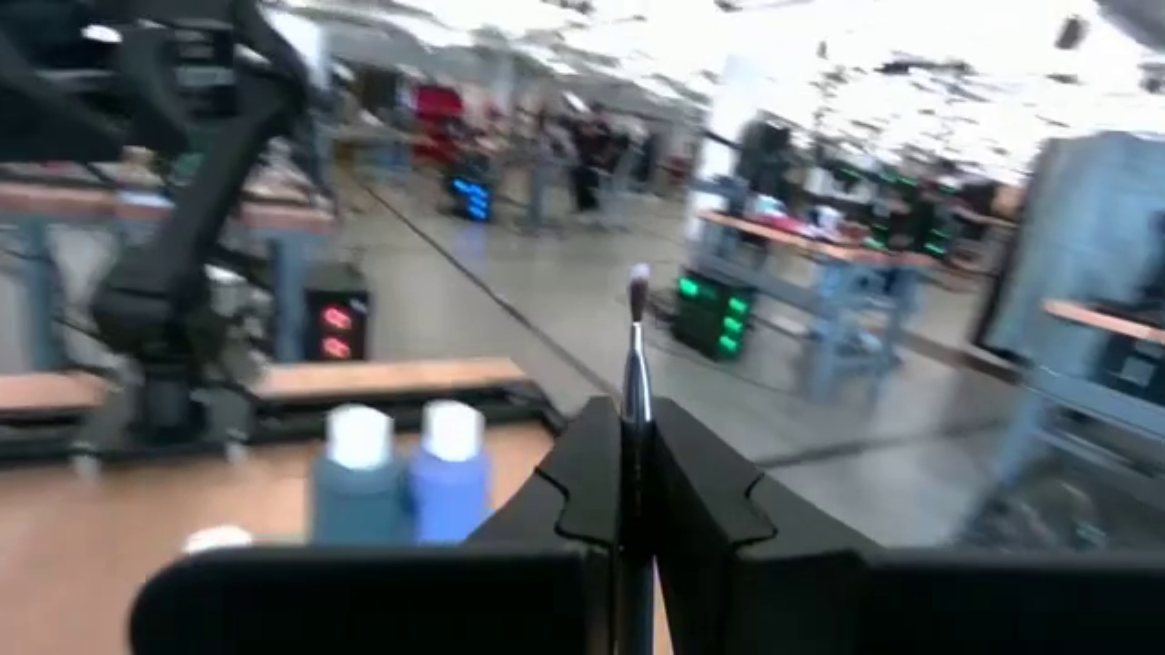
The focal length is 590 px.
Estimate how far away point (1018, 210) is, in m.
4.285
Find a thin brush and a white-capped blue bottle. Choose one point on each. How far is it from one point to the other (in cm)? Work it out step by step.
Thin brush: pixel (641, 581), depth ≈ 8.6 cm
White-capped blue bottle: pixel (450, 463), depth ≈ 32.3 cm
Difference in the image plane ≈ 8.9 cm
Depth difference = 32.3 − 8.6 = 23.7 cm
Total distance = √(difference in the image plane² + depth difference²) = √(8.9² + 23.7²) = 25.3 cm
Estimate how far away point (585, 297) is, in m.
4.362
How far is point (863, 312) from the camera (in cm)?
335.4
